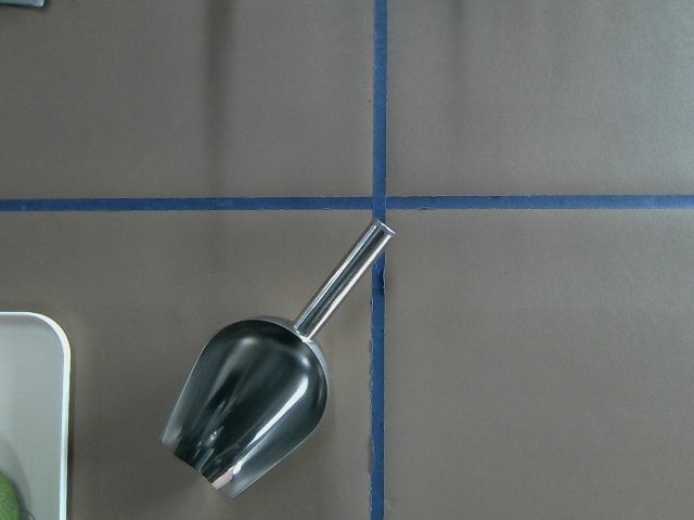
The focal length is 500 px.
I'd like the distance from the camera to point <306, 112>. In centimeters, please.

~39.5 centimeters.

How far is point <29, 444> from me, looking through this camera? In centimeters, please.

~39.9 centimeters.

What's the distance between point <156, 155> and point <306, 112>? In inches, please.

~4.9 inches.

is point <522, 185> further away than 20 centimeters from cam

Yes.

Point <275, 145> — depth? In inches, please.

~15.6 inches.

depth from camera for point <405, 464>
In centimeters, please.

~38.3 centimeters.

